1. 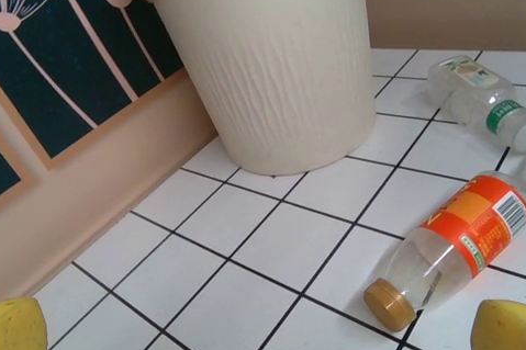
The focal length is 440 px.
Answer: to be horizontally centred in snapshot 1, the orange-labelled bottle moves left.
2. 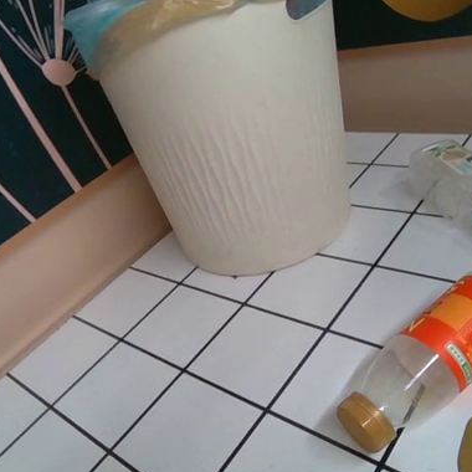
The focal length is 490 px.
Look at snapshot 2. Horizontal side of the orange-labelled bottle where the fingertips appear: left
